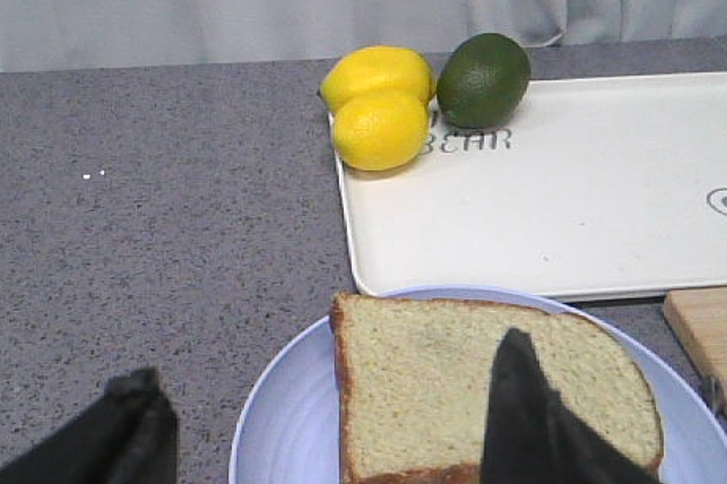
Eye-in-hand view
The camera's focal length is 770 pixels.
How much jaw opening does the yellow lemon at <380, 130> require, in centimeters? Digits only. 6.8
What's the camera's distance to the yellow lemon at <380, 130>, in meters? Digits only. 0.542
